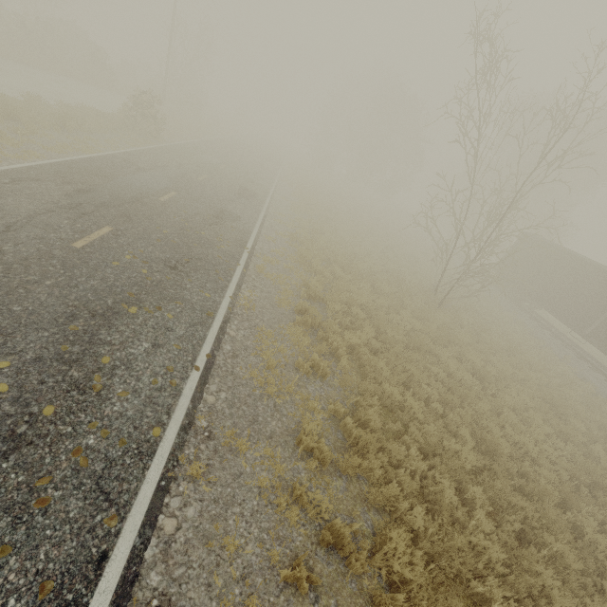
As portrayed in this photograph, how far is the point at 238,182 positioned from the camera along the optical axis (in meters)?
19.0

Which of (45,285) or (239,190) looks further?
(239,190)

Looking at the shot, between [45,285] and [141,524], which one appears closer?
[141,524]

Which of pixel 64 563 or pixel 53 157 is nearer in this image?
pixel 64 563

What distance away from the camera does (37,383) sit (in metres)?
4.28

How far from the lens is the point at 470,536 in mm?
5270

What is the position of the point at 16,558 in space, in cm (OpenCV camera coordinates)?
(-278, 247, 294)

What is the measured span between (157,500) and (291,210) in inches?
718

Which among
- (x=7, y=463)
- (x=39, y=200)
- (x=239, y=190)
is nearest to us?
(x=7, y=463)

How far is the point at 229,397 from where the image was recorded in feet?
19.0

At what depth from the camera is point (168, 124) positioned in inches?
1009

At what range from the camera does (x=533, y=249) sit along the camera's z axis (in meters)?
22.7

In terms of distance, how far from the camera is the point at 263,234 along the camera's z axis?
45.4 feet

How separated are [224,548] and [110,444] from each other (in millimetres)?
2024

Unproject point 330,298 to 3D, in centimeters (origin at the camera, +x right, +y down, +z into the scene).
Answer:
(95, -18, 1066)

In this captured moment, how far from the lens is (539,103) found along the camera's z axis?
30.5 meters

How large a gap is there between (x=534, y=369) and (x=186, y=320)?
15.2 meters

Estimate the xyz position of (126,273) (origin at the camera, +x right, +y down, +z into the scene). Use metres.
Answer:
(-4.12, -0.70, 7.07)

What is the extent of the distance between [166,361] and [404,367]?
6.92m

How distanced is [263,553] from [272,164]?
33.6 metres

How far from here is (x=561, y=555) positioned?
5727 mm

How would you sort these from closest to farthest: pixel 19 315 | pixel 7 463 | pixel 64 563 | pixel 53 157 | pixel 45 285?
pixel 64 563 → pixel 7 463 → pixel 19 315 → pixel 45 285 → pixel 53 157
